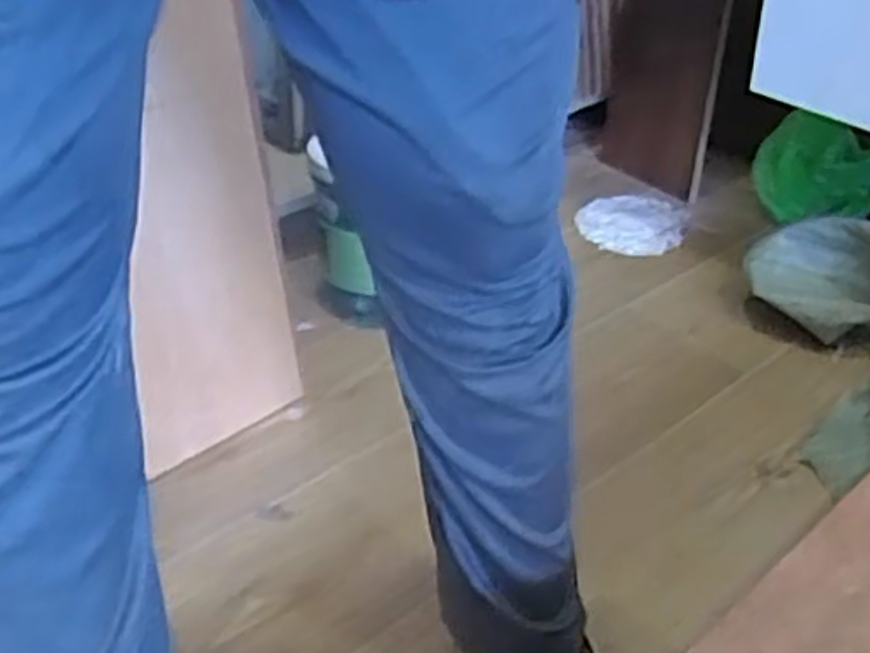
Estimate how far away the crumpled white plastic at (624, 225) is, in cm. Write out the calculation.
Edge pixels: (573, 220), (688, 220)
Real size ≈ 17.9 cm
Size in the image = 688 - 573 = 115 px
Focal length ≈ 1010 px
Distance = focal length · real size / size in the image = 1010 · 17.9 / 115 = 157.2 cm
